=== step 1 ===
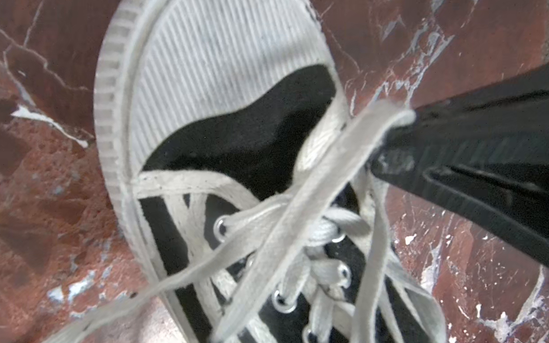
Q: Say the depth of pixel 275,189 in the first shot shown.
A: Maybe 10.5 cm.
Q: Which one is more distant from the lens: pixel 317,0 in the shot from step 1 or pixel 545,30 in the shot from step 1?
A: My answer is pixel 545,30 in the shot from step 1.
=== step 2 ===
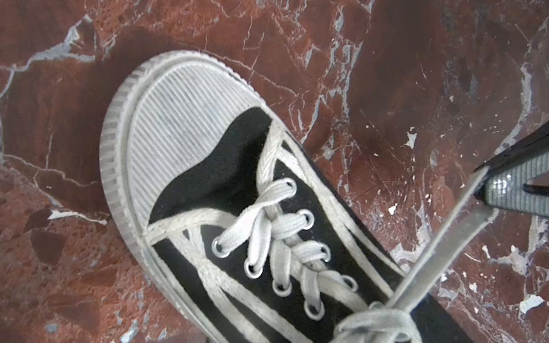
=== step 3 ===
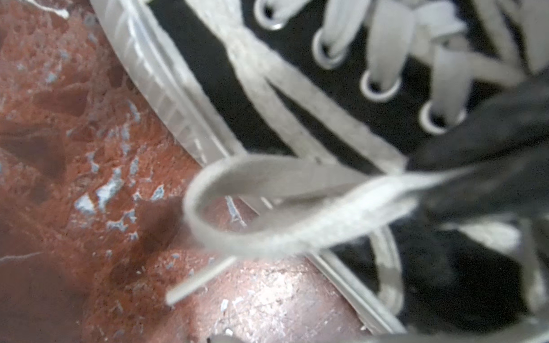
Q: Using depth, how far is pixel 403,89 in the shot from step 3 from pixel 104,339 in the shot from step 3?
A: They're about 12.0 cm apart.
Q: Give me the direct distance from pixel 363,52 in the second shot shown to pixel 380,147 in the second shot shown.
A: That's roughly 6.2 cm.
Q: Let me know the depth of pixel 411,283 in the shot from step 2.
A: The depth is 13.9 cm.
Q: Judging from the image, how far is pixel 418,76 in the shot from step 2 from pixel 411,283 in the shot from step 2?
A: Estimated: 16.1 cm.
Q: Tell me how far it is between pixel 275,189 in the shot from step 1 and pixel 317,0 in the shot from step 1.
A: Best guess: 9.4 cm.
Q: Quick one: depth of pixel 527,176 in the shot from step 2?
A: Roughly 16.3 cm from the viewpoint.
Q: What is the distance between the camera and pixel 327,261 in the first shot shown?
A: Maybe 10.4 cm.
